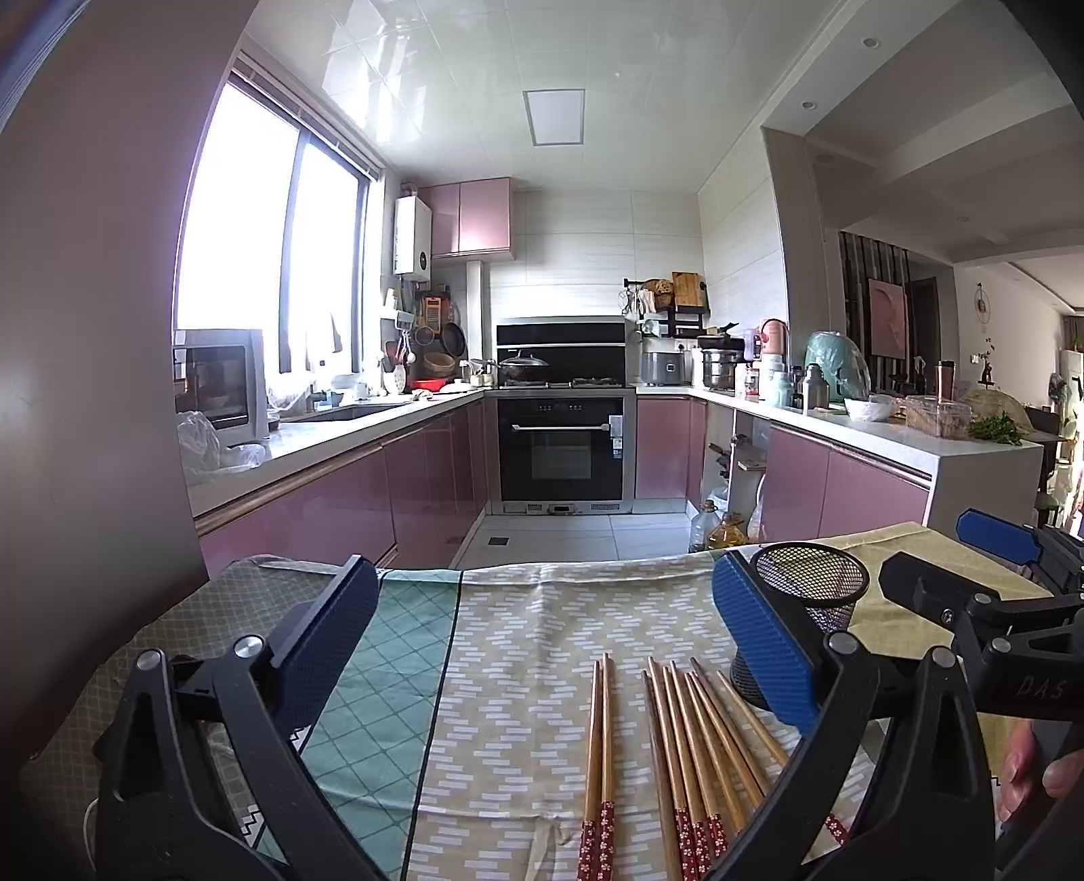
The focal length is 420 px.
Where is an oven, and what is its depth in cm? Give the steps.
Location: (566, 451)
Opposite edges: (498, 451), (633, 451)
Size in pixels = 633 − 498 = 135 px
Actual size ≈ 82.5 cm
Depth = focal length × actual size / size in pixels = 420 × 82.5 / 135 = 256.7 cm
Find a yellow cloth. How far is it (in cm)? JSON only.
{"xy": [874, 622], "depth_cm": 27.1}
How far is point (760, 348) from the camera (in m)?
1.826
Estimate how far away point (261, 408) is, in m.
0.755
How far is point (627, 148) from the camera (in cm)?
206.3
